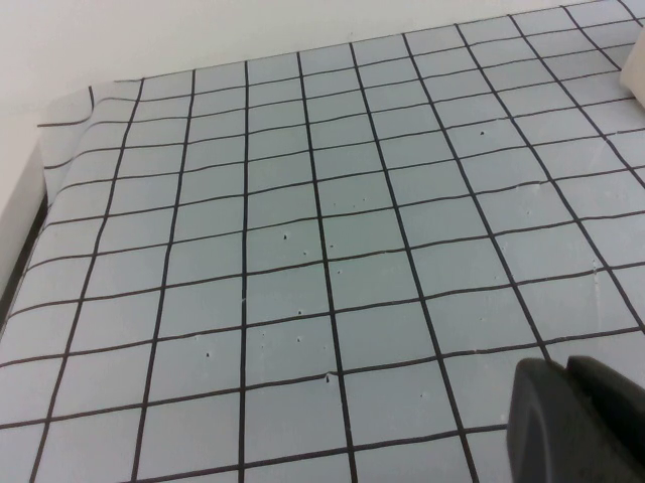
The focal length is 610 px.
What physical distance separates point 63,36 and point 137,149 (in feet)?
0.522

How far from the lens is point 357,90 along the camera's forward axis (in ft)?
1.802

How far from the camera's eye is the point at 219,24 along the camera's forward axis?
589 millimetres

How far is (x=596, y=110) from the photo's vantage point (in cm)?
48.7

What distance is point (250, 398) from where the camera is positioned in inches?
12.50

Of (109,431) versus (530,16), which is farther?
(530,16)

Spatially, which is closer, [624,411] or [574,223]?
[624,411]

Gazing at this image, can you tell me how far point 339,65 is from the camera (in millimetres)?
587

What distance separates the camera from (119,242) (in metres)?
0.422

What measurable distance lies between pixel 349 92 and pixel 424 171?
13.9cm

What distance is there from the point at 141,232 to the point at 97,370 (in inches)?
4.64

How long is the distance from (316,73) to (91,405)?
1.235 ft

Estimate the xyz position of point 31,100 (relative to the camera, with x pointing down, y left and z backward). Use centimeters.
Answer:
(-15.3, 28.2, -60.7)

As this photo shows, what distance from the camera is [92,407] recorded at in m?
0.323

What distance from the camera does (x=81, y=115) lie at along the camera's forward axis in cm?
56.8

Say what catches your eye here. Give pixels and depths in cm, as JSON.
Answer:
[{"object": "wall", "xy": [50, 50], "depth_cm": 58.0}]

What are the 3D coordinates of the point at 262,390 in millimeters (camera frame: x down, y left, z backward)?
(71, 30, -320)
